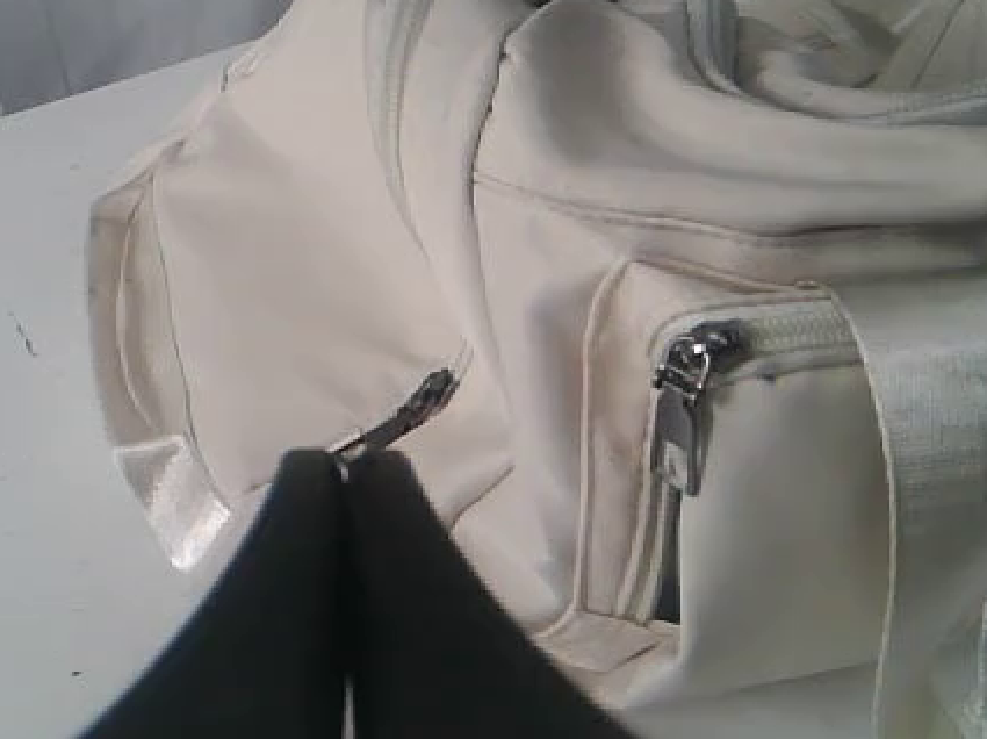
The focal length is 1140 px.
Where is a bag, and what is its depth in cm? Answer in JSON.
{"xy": [688, 277], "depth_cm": 21.4}
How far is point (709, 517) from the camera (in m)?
0.211
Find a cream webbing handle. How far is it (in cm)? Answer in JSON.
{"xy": [962, 354], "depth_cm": 19.9}
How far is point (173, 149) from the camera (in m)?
0.472
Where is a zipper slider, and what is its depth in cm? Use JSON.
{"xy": [683, 372], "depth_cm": 20.9}
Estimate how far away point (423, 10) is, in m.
0.268
